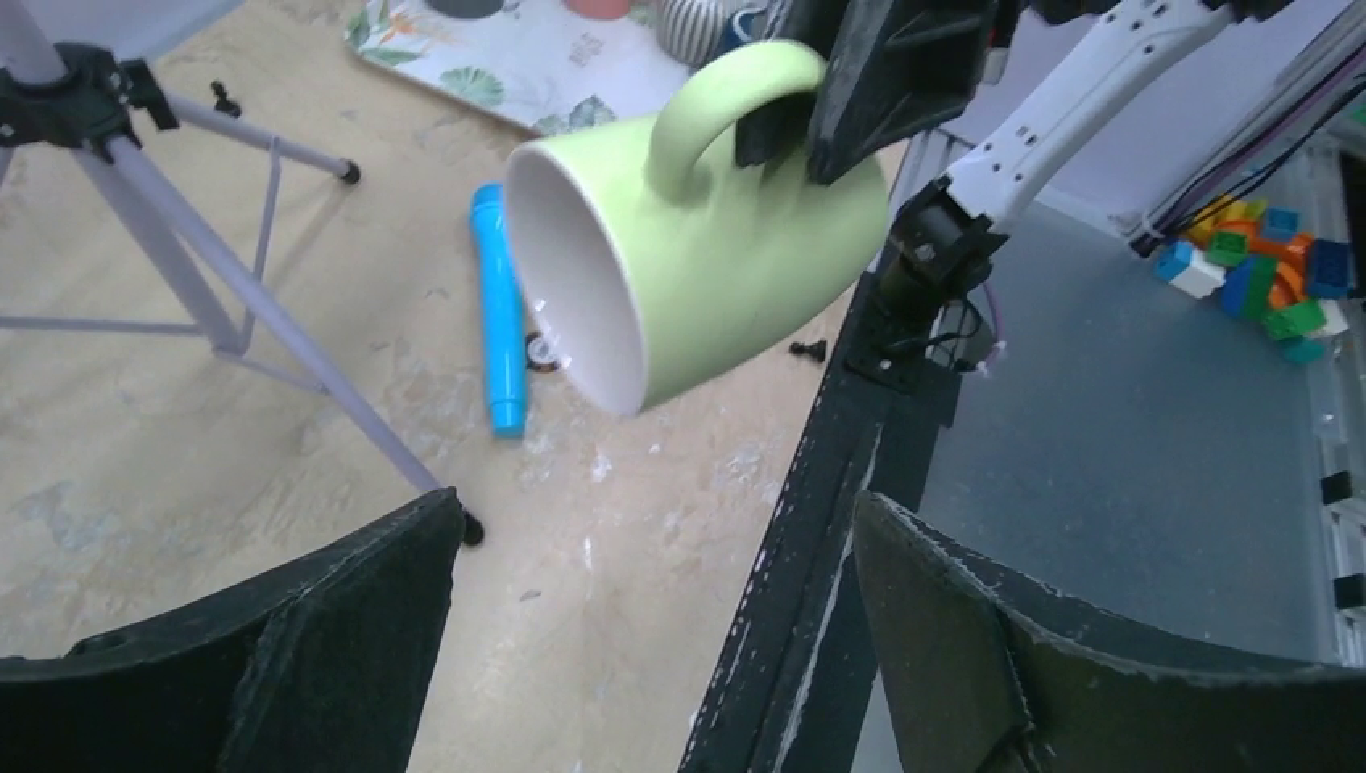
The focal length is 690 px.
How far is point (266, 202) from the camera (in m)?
0.56
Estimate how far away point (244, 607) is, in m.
0.09
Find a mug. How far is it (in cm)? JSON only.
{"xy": [685, 256], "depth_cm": 16.3}
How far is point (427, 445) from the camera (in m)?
0.52
